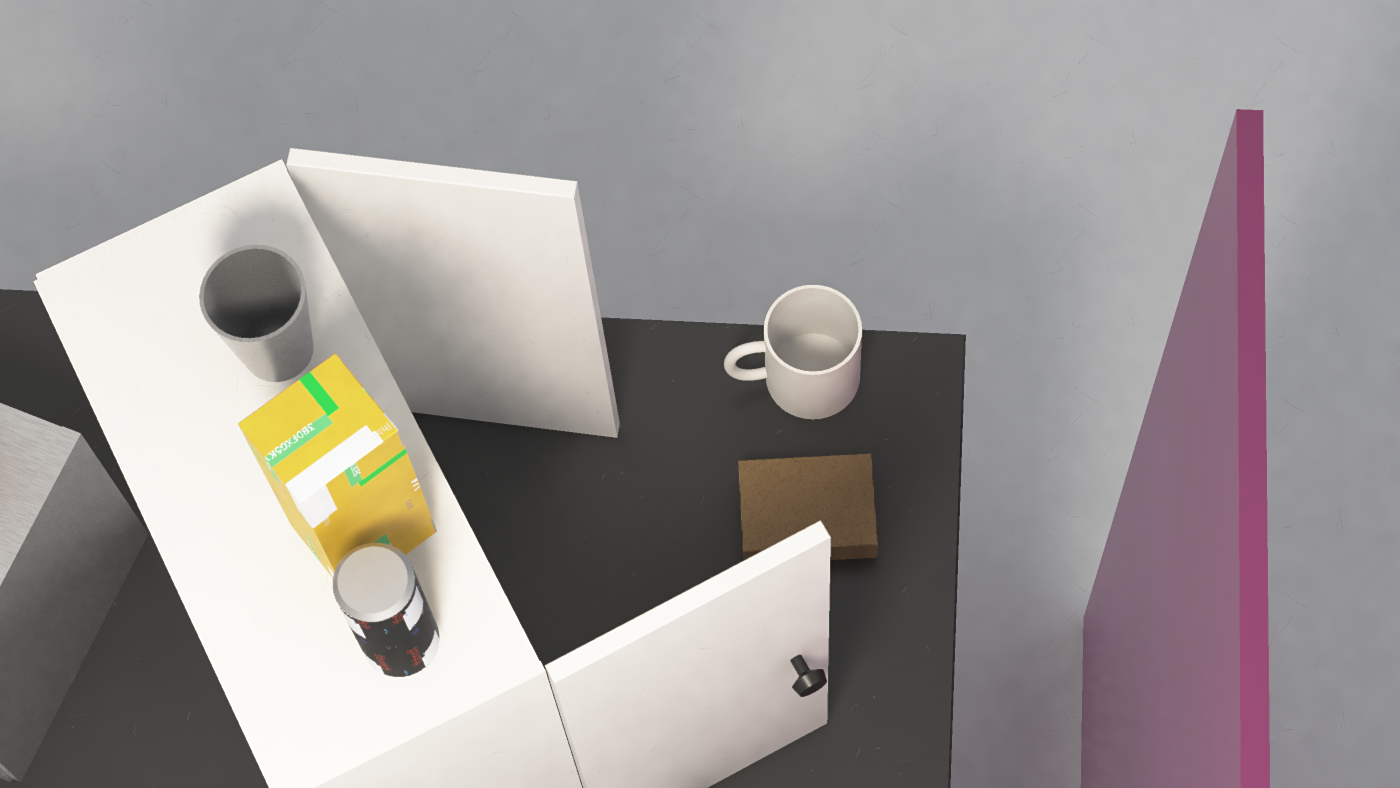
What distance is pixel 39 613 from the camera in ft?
7.411

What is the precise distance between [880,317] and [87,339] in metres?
1.579

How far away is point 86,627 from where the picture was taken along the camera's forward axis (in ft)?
7.777

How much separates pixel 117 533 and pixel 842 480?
0.626m

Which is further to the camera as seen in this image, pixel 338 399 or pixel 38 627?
pixel 38 627

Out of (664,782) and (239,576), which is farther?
(664,782)

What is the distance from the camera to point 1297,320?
3383 millimetres

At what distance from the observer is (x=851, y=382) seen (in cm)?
241.4

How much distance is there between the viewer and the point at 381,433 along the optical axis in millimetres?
1729

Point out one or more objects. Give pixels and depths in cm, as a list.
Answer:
- mug [807,352]: 247.1 cm
- box [338,466]: 172.2 cm

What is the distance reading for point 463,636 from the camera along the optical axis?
1.879m

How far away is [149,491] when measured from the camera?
1928 mm

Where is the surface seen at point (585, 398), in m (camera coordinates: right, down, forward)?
(-0.099, 0.004, 2.370)

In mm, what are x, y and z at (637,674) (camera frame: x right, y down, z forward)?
(-44, 198, 1945)

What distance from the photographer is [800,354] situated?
2470mm

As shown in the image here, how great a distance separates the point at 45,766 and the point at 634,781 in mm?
535

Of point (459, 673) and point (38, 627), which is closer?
point (459, 673)

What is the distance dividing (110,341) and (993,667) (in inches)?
59.73
